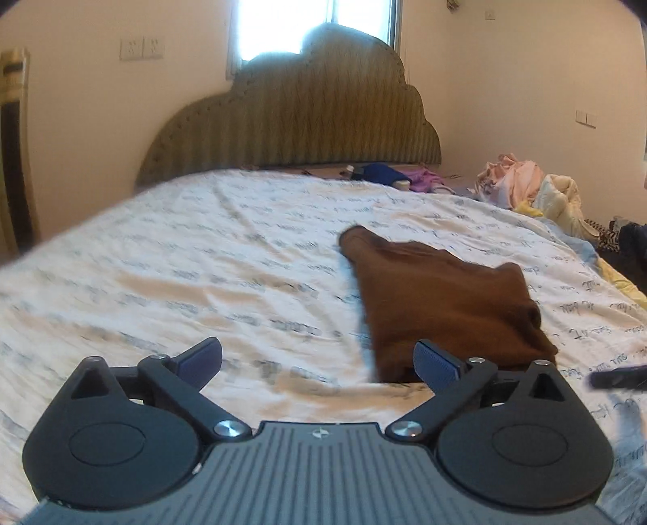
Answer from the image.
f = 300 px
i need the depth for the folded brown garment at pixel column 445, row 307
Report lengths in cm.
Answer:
28.1 cm
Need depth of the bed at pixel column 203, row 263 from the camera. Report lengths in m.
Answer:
0.377 m
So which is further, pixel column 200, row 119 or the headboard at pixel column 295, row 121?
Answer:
the headboard at pixel column 295, row 121
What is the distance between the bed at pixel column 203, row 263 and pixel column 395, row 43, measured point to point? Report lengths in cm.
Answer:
193.7 cm
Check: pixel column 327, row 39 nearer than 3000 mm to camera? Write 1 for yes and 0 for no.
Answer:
1
